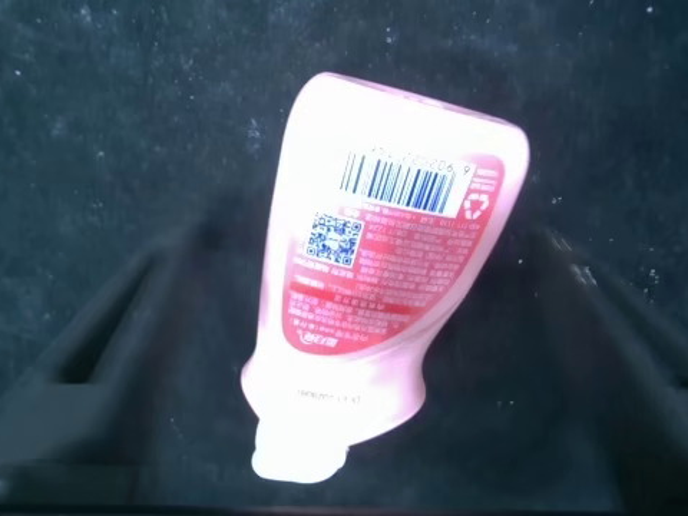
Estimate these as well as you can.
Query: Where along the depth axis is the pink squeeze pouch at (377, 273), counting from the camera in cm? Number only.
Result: 10.6
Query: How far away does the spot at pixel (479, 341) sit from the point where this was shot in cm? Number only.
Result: 14.0
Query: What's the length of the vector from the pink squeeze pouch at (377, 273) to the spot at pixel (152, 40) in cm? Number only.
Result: 7.4
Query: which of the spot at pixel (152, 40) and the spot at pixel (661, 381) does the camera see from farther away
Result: spot at pixel (152, 40)
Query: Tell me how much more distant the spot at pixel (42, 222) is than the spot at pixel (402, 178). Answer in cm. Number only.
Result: 2.3
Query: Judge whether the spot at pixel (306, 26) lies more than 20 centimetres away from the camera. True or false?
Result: false
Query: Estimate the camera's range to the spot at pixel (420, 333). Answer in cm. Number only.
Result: 11.5
